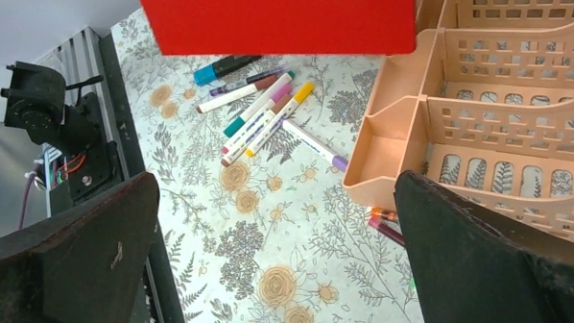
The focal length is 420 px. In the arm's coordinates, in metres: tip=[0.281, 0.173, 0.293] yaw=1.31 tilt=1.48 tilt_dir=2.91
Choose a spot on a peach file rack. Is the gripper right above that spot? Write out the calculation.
Peach file rack: at (524, 110)
Spot straight below the gripper: (398, 316)
Offset right in the picture ≈ 0.136 m
Offset up in the picture ≈ 0.130 m
Picture right, in the arm's axes = (cos(yaw), sin(yaw)) = (cos(1.31), sin(1.31)) = (0.258, 0.966)
Picture up, in the arm's axes = (-sin(yaw), cos(yaw)) = (-0.966, 0.258)
Move = offset right × picture right + offset up × picture up = 0.136 × (0.258, 0.966) + 0.130 × (-0.966, 0.258) = (-0.090, 0.165) m
Goal = tip + move = (0.281, 0.173) + (-0.090, 0.165) = (0.191, 0.338) m
Length of the move = √((-0.090)² + 0.165²) = 0.188 m
Lined up (within 0.02 m)? 0.188 ≥ 0.02, so no
